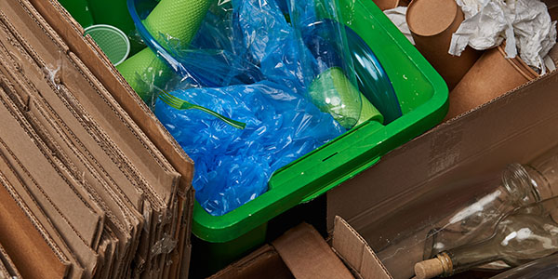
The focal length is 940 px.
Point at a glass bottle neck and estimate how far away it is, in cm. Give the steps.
Location: (472, 256)
Opposite edges: (451, 261), (498, 248)
Apparent span = sqrt((498 - 451)^2 + (261 - 248)^2) = 49 px
Actual span ≈ 7.3 cm
Distance from the camera = focal length * actual span / apparent span = 940 * 7.3 / 49 = 140.0 cm
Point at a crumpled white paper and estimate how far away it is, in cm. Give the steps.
Location: (400, 20)
Opposite edges: (392, 8), (414, 44)
Apparent span = sqrt((414 - 392)^2 + (44 - 8)^2) = 42 px
Actual span ≈ 6.9 cm
Distance from the camera = focal length * actual span / apparent span = 940 * 6.9 / 42 = 154.4 cm
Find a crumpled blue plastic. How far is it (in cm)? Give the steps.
Location: (250, 146)
Opposite edges: (187, 152), (330, 116)
Apparent span = sqrt((330 - 187)^2 + (152 - 116)^2) = 147 px
Actual span ≈ 21.3 cm
Distance from the camera = focal length * actual span / apparent span = 940 * 21.3 / 147 = 136.2 cm
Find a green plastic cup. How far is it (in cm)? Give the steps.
Location: (111, 42)
Opposite edges: (91, 25), (126, 57)
Apparent span = sqrt((126 - 91)^2 + (57 - 25)^2) = 47 px
Actual span ≈ 7.6 cm
Distance from the camera = focal length * actual span / apparent span = 940 * 7.6 / 47 = 152.0 cm
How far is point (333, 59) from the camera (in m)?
1.446
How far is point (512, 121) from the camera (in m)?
1.439
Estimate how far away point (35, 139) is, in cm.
112.9
